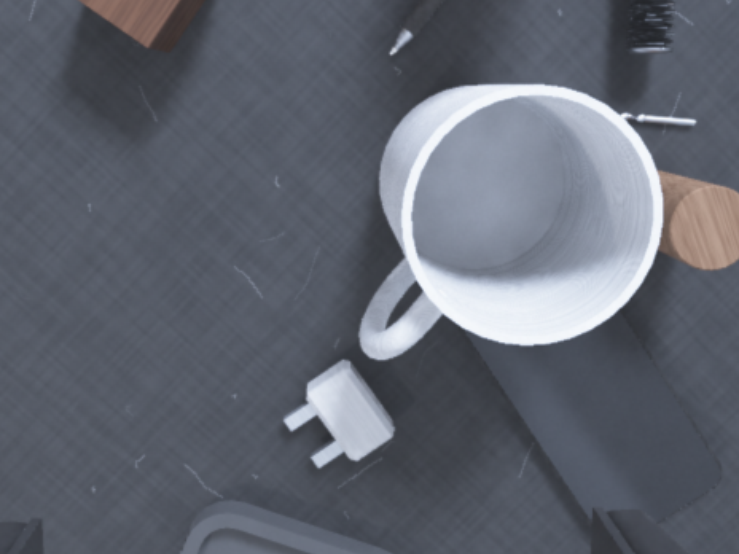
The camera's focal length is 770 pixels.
- gripper has to go left to reach the cylinder seen at (703,223)?
- No.
- Operator check: the plug seen at (343,414) left or right of TCP?
- Right.
- How far must I translate sideways so my jaws align with the drill bit seen at (660,120)?
- Right: 6.1 inches.
- Please report the distance between the lens and the plug seen at (343,414).
- About 13.8 inches.
- How big is the gap between the gripper tips and the mug seen at (513,215)?
- About 10.0 inches.
